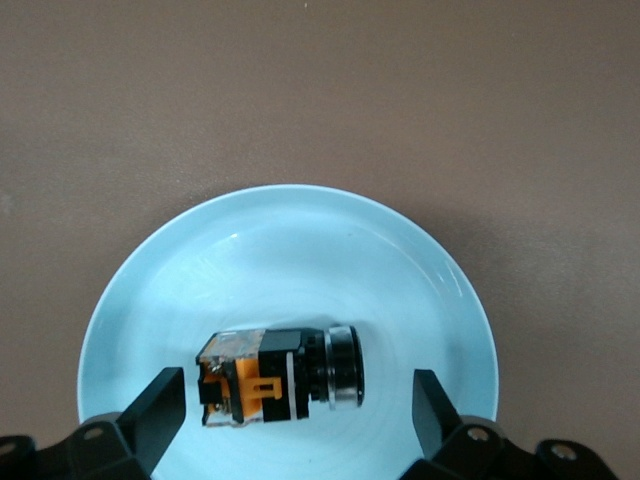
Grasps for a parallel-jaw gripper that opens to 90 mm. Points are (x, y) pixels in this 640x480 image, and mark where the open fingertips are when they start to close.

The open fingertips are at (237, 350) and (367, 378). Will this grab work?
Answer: No

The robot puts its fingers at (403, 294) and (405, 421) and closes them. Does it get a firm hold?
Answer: No

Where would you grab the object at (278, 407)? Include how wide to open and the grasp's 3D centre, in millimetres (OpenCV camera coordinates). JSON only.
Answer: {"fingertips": [[191, 367], [373, 364]], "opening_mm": 82, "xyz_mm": [-18, 55, 175]}

